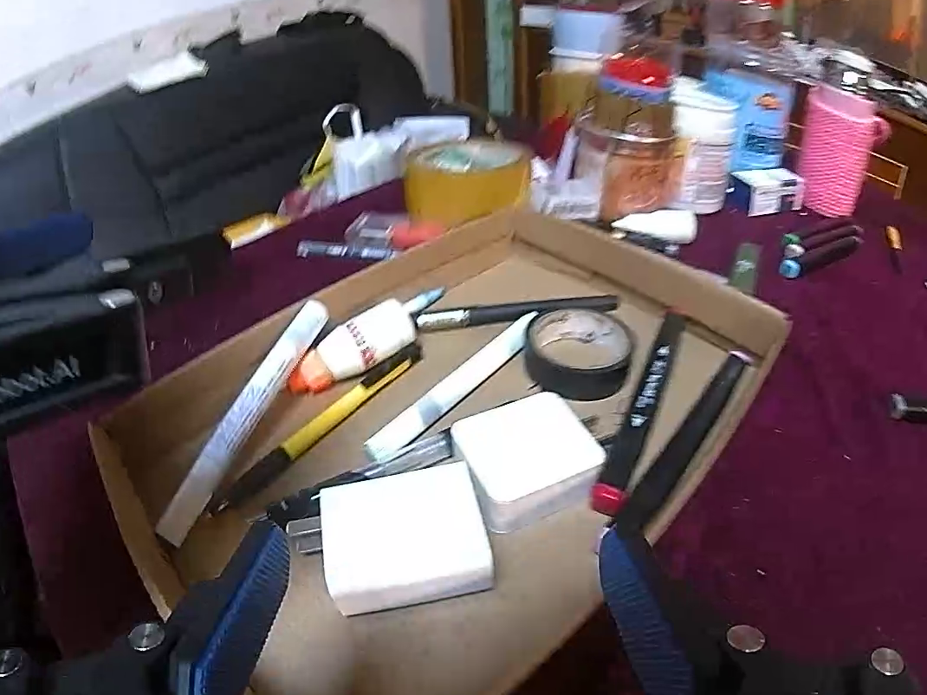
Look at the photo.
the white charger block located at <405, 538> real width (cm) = 5.6
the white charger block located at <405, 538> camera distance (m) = 0.176
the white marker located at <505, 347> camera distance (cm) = 27.8
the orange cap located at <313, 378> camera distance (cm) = 27.0
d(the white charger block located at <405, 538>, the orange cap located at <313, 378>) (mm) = 122
